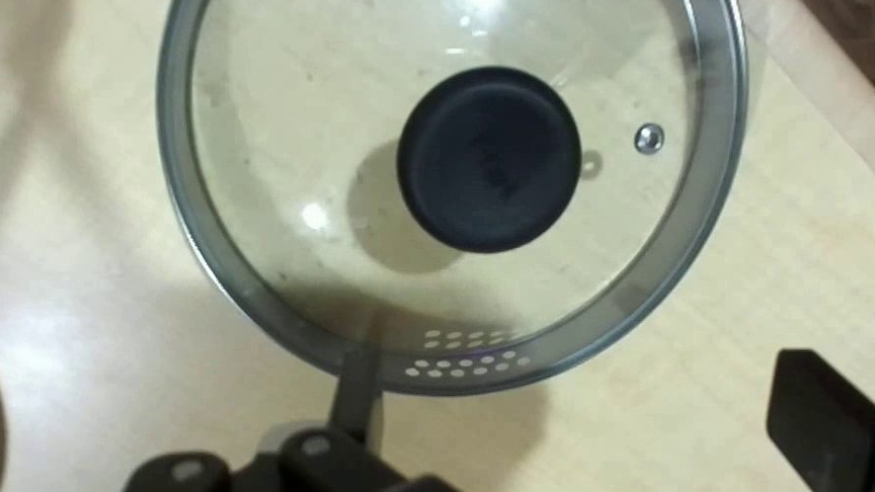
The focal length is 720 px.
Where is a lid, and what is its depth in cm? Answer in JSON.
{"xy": [489, 160], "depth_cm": 20.5}
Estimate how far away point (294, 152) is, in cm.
28.7
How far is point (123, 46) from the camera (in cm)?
26.5
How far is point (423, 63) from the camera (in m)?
0.281
